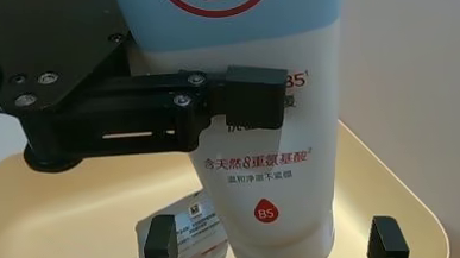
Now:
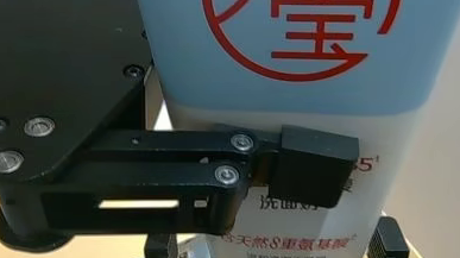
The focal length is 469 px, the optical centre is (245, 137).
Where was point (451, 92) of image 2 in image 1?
[437, 50]
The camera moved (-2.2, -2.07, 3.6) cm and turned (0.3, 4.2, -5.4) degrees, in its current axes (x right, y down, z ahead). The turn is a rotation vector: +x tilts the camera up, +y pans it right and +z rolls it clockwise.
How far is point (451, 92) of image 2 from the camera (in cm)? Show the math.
Same point in image 1: (437, 50)
Lens distortion: small
With the camera's turn undone = (437, 50) rotated by (-0.3, -4.2, 5.4) degrees = (405, 71)
Shift in x = 405 − 451 = -46 px
Pixels from centre = 405 − 245 = 160 px
Depth = (focal length × move right − pixels from centre × move ahead) / shift = (469 × (-2.2) − 160 × 3.6) / (-46) = (-1031.8 − 576) / (-46) = -1607.8 / (-46) = 35.0 cm
